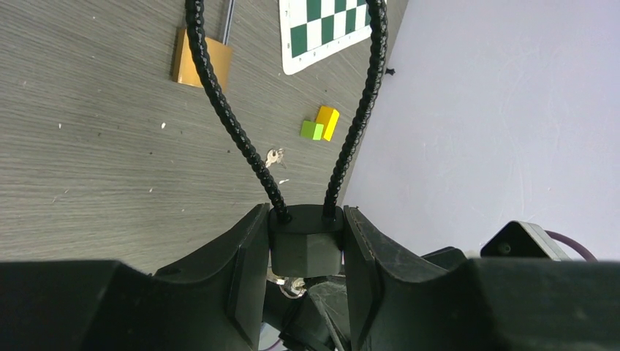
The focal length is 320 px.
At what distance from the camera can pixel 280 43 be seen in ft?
1.273

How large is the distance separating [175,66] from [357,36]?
37.3cm

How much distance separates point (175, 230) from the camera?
33.8 centimetres

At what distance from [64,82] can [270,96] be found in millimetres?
227

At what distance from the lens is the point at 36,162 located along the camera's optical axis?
0.700ft

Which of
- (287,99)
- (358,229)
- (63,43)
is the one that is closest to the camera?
(358,229)

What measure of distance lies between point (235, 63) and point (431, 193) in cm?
53.8

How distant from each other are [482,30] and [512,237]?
630 mm

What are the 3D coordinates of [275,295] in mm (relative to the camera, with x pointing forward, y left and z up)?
(506, 56, -192)

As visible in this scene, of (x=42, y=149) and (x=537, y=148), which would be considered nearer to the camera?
(x=42, y=149)

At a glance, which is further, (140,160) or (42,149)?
(140,160)

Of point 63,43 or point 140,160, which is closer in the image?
point 63,43

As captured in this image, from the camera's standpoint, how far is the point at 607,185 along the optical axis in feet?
1.896

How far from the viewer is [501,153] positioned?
0.654m

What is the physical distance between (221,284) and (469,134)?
725mm

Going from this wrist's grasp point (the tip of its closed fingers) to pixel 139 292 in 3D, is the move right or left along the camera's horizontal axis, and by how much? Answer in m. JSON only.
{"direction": "left", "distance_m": 0.019}

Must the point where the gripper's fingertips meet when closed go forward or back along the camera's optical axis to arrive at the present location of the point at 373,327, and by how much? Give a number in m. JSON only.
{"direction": "back", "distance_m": 0.076}

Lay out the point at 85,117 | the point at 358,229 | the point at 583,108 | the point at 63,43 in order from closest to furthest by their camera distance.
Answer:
1. the point at 358,229
2. the point at 63,43
3. the point at 85,117
4. the point at 583,108

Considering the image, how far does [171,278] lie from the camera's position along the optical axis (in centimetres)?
6.8

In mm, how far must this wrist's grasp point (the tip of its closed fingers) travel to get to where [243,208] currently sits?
294

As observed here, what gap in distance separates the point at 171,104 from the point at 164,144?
0.122 feet

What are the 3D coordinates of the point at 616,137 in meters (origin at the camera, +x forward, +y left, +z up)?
(0.576, -0.564, 0.071)

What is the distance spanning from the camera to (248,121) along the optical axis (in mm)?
383

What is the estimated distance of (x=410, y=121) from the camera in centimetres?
73.9

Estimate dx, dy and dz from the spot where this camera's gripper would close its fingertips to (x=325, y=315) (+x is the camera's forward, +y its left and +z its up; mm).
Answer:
(32, -12, -62)

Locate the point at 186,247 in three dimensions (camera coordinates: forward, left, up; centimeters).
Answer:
(36.1, 14.1, -8.2)

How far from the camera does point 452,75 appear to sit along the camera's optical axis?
0.704 metres
